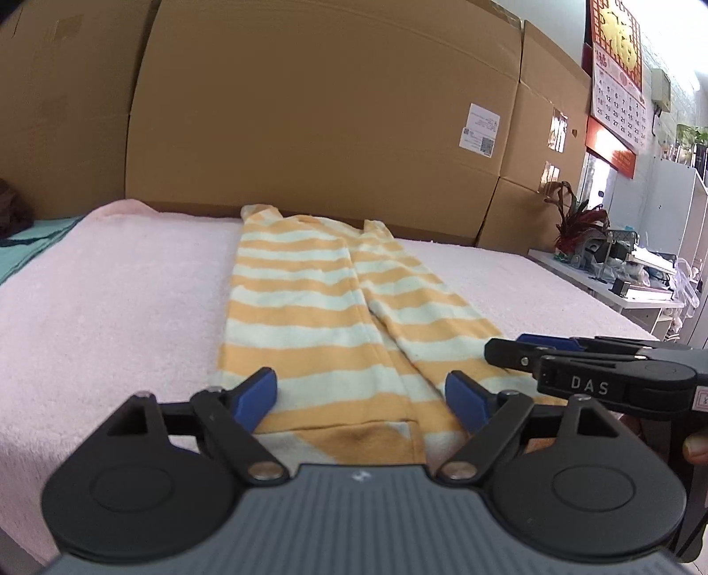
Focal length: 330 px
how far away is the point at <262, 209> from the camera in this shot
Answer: around 0.471 m
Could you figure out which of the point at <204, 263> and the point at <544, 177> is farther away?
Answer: the point at <544, 177>
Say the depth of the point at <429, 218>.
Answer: around 0.601 m
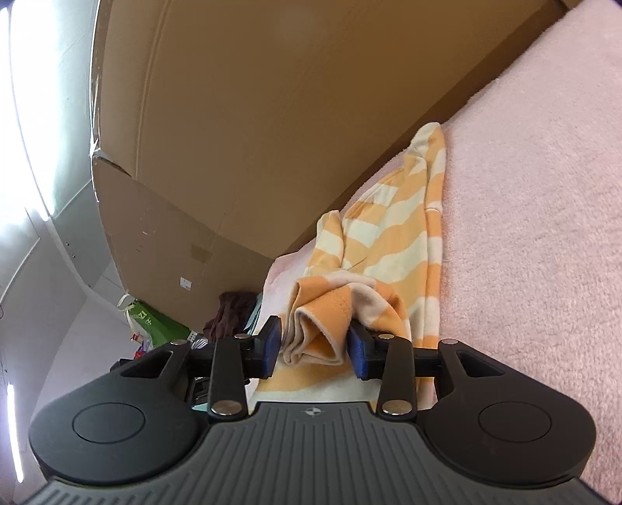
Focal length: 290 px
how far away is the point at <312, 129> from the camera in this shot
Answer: around 0.357 m
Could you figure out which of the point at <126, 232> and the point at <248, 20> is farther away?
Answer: the point at <126, 232>
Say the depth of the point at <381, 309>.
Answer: around 0.124 m
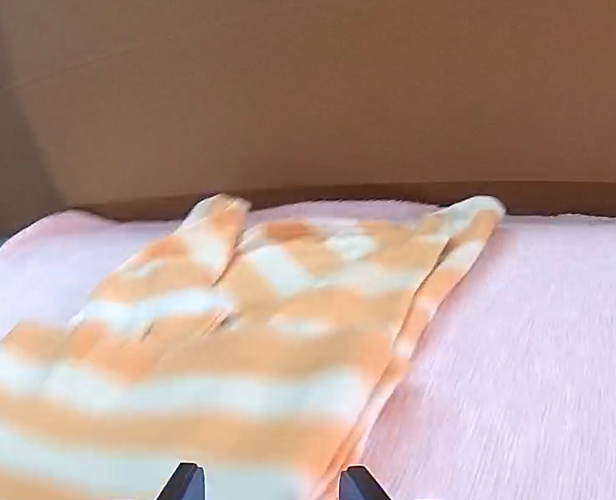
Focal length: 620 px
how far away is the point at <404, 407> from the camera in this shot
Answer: around 0.280 m
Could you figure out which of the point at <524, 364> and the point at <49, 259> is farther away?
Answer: the point at <49, 259>
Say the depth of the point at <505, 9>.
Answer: around 0.365 m
